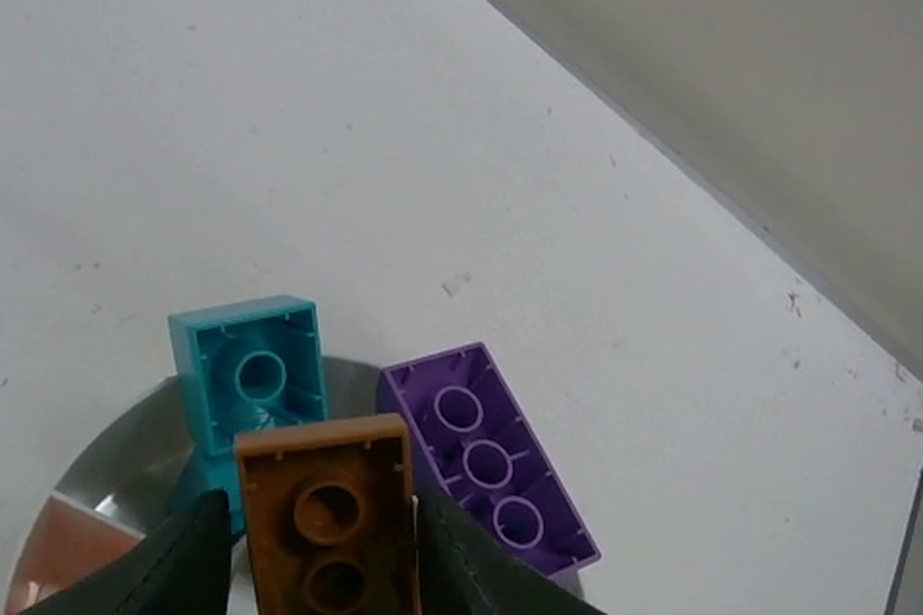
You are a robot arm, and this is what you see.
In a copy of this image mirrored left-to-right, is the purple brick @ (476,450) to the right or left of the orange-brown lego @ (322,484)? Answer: left
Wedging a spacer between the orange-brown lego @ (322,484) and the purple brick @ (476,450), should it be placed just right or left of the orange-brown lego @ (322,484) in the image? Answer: right
